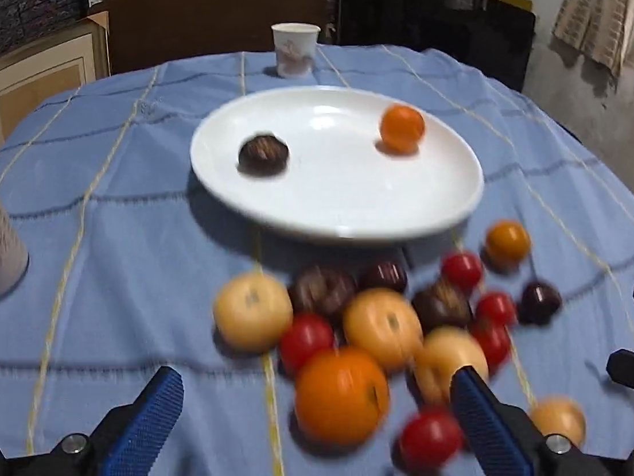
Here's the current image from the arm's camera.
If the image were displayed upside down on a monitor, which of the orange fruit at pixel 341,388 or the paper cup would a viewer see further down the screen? the paper cup
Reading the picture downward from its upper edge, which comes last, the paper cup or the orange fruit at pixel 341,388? the orange fruit
